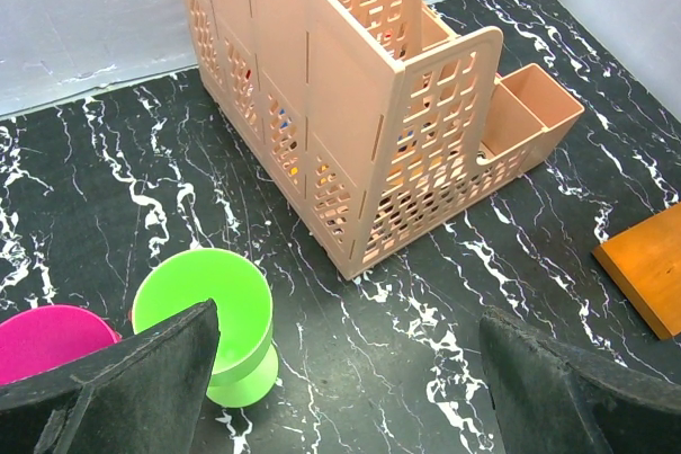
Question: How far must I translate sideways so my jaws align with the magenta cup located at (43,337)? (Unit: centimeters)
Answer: 18.5 centimeters left

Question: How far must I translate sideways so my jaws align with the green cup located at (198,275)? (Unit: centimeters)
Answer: 10.0 centimeters left

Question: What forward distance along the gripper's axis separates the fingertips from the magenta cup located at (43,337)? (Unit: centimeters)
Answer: 5.2 centimeters

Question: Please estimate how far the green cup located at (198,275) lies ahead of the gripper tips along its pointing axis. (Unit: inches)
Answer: 3.9 inches

